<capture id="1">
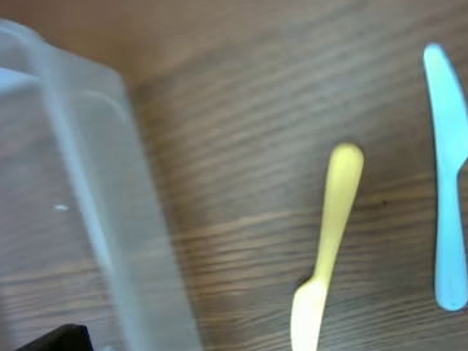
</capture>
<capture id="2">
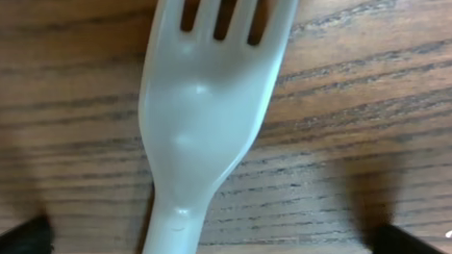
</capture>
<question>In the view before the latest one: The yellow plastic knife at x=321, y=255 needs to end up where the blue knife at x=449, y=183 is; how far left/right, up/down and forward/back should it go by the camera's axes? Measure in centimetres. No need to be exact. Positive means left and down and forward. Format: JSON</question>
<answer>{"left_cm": -8, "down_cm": -5, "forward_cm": -2}</answer>
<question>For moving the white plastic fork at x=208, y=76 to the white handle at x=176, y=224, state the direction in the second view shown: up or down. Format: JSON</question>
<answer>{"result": "down"}</answer>
